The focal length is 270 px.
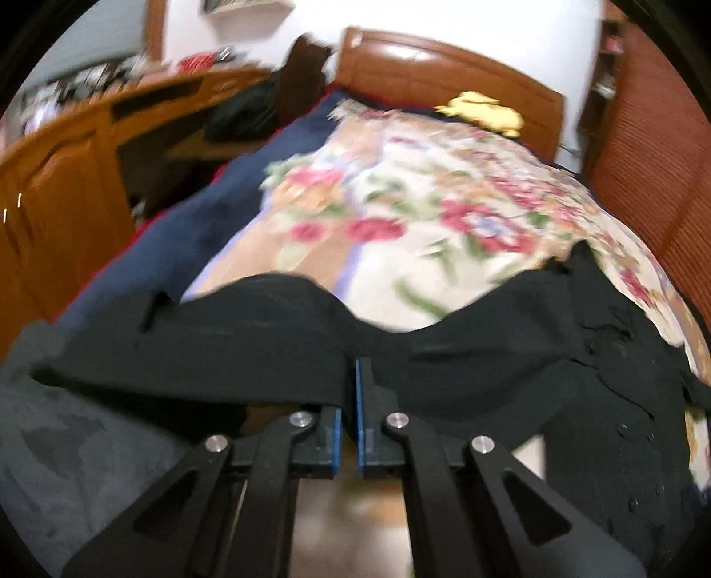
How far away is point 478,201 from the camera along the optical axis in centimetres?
52.2

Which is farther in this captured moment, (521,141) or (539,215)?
(521,141)

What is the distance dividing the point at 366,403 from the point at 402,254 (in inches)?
10.59

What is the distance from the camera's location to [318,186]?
0.45 meters

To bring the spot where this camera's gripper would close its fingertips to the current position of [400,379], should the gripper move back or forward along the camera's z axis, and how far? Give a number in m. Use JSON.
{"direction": "forward", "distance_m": 0.058}

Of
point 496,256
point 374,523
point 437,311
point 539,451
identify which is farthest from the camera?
point 496,256

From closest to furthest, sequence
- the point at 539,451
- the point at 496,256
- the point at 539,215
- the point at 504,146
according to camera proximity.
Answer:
the point at 539,451 < the point at 496,256 < the point at 539,215 < the point at 504,146

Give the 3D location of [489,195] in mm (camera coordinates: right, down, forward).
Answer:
(327, -240, 567)

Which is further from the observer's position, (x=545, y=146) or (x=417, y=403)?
(x=545, y=146)

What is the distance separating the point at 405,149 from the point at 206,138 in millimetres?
758

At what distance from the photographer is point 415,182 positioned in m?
0.53

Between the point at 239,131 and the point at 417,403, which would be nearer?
the point at 417,403

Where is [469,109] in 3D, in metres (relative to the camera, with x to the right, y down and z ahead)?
(0.606, -0.974, 1.090)

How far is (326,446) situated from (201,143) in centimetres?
114.5

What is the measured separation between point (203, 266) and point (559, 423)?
0.40 metres

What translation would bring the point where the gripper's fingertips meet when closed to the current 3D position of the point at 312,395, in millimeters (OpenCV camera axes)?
(-15, 2, -37)

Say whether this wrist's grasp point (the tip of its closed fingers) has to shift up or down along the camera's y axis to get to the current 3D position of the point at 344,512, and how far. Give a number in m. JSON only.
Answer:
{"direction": "down", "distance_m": 0.111}

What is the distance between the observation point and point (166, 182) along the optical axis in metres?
0.82

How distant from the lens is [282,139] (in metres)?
0.65

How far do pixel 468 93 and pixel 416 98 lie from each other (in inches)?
11.74

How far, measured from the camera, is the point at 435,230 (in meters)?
0.38

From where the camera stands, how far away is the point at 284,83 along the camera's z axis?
2.370 ft

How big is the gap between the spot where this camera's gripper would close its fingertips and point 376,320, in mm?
130

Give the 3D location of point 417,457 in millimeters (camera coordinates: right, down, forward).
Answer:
(17, 42, 61)

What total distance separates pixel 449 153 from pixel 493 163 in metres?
0.22

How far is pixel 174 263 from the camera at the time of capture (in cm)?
27.0

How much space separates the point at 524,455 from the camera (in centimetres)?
16.9
